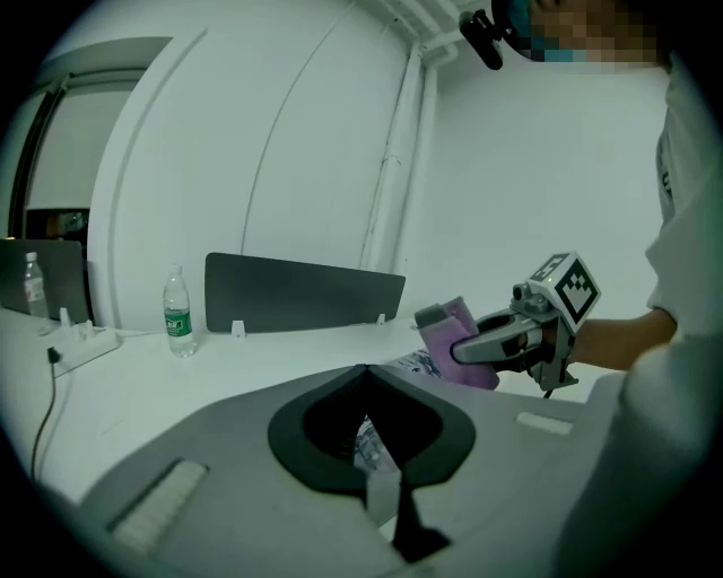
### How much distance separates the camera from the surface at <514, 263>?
Around 67.9 centimetres.

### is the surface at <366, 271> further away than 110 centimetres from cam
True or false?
False.

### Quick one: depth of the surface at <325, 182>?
Around 61.2 centimetres.

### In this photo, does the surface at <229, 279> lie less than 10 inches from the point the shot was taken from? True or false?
False.

